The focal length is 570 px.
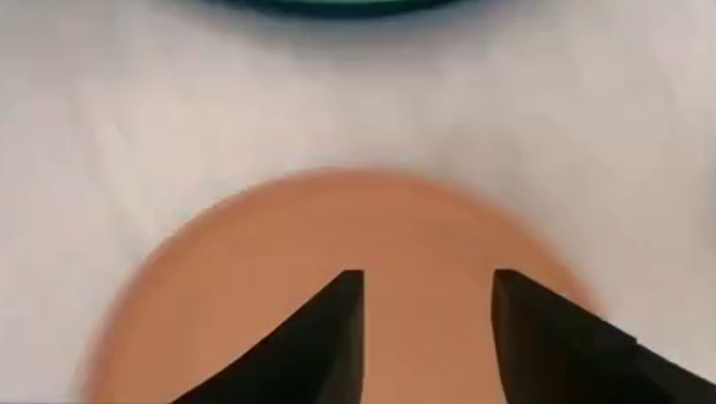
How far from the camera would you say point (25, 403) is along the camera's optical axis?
0.702 ft

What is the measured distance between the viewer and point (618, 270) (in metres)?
0.208

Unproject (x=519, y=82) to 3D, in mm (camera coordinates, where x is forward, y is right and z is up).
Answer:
(208, 59, 44)

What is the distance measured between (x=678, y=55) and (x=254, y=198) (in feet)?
0.537

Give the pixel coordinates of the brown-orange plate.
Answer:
(332, 251)

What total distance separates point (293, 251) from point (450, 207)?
2.33 inches

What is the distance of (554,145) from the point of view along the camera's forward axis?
0.208m

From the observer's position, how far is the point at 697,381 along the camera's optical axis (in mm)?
64

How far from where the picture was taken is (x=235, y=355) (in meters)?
0.209

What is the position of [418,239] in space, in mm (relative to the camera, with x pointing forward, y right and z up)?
(209, 22, -14)

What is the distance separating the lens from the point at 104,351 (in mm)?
213

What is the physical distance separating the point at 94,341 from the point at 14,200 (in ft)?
0.197

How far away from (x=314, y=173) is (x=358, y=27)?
5.6cm

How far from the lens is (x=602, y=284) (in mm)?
208

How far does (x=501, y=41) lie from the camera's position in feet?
0.681
